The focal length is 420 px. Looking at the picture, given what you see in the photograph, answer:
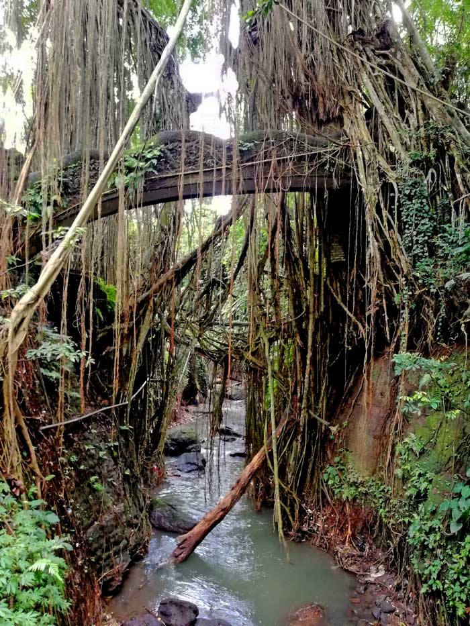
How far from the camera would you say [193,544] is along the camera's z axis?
12.5ft

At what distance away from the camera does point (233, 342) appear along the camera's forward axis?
16.6 feet

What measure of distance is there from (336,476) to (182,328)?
7.42 feet

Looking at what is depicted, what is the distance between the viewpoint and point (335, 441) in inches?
173

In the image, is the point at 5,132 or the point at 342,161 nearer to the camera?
the point at 5,132

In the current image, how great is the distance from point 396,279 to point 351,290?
26.5 inches

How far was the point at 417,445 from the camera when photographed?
10.2 feet

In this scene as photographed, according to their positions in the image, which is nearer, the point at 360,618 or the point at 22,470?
the point at 22,470

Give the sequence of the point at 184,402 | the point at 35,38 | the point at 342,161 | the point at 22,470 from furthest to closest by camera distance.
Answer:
the point at 184,402, the point at 342,161, the point at 35,38, the point at 22,470

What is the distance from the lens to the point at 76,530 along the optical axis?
2756 mm

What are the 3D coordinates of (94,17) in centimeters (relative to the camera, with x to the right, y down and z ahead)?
(-95, -200, 283)

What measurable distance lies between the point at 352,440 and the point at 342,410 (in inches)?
13.7

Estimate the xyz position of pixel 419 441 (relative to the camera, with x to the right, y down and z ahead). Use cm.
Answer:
(138, 95, 311)

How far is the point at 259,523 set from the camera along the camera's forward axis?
459 centimetres

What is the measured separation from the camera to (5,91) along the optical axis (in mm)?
2922

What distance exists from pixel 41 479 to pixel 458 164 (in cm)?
376

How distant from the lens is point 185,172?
3100 millimetres

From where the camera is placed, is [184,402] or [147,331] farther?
[184,402]

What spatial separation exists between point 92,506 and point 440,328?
9.80ft

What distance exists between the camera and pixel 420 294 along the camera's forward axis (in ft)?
11.0

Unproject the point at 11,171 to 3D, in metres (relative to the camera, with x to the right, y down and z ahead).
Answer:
(-1.58, -1.00, 2.96)

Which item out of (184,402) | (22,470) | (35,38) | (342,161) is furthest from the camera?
(184,402)

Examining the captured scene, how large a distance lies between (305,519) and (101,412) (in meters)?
2.38
